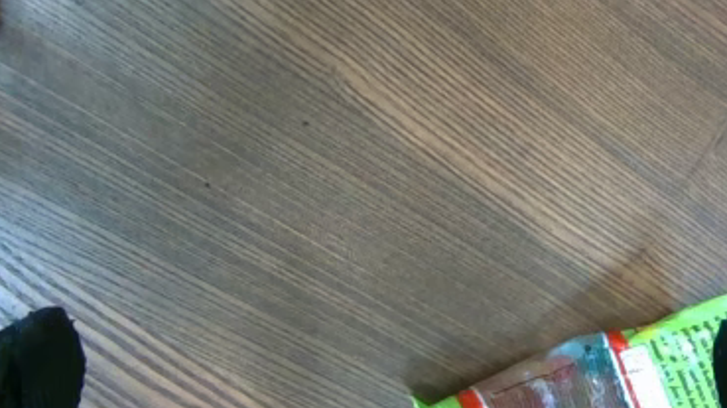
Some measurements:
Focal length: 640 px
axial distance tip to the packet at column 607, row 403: 0.118 meters
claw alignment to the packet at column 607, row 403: Right by 0.087 meters, down by 0.155 meters
